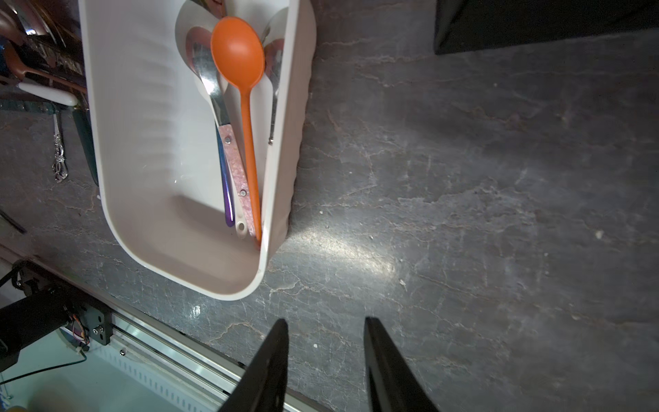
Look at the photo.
the orange spoon near (239, 57) sideways correction (centimetres; count right as positive) ... -6.9
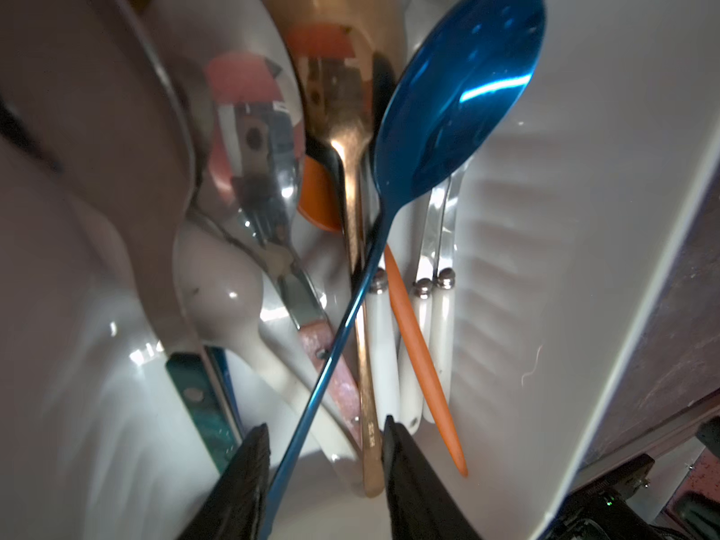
the orange spoon near (317, 207) sideways correction (centimetres; use signs: + is right) ... -0.3
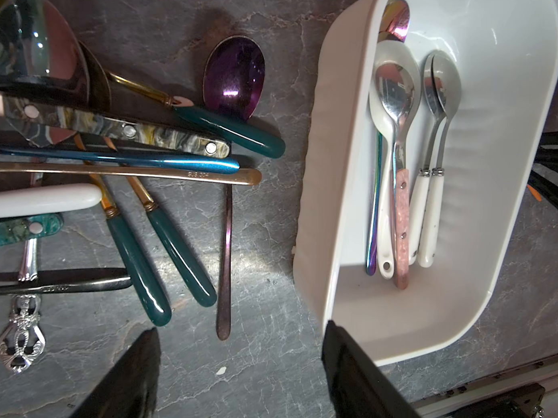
the big silver spoon near (445, 74) sideways correction (centimetres; use signs: + is right) ... 16.9
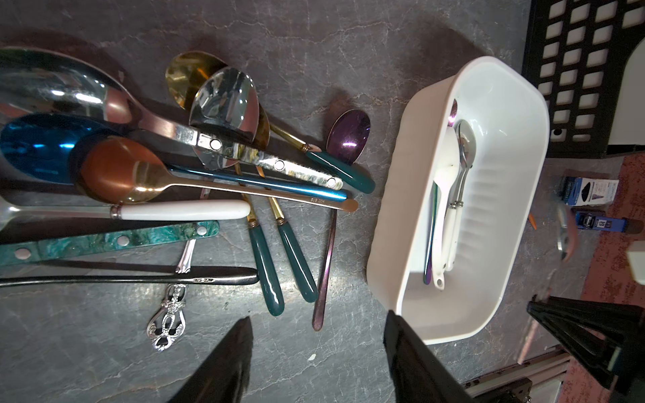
the white storage box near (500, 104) sideways correction (centimetres; use signs: + is right) ... 19.5
